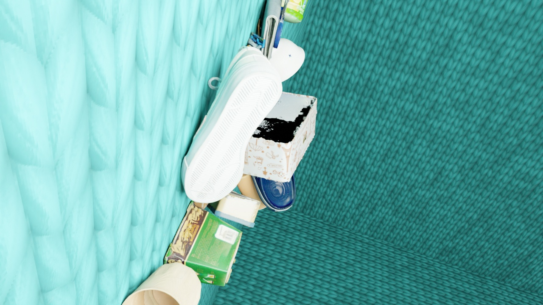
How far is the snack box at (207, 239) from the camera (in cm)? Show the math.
Opposite edges: (229, 224), (201, 282)
Actual size across the view: about 11.4 cm
Apparent size = sqrt((229 - 201)^2 + (282 - 224)^2) = 64 px
Focal length: about 390 px
Distance from the camera = focal length * actual size / apparent size = 390 * 11.4 / 64 = 69.5 cm
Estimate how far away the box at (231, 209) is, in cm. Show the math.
Opposite edges: (208, 204), (255, 220)
Actual size across the view: about 10.4 cm
Apparent size = sqrt((255 - 208)^2 + (220 - 204)^2) = 50 px
Distance from the camera = focal length * actual size / apparent size = 390 * 10.4 / 50 = 81.1 cm
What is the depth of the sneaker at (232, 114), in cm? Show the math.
Opposite edges: (262, 54), (193, 201)
Actual size across the view: about 22.3 cm
Apparent size = sqrt((262 - 193)^2 + (201 - 54)^2) = 162 px
Distance from the camera = focal length * actual size / apparent size = 390 * 22.3 / 162 = 53.7 cm
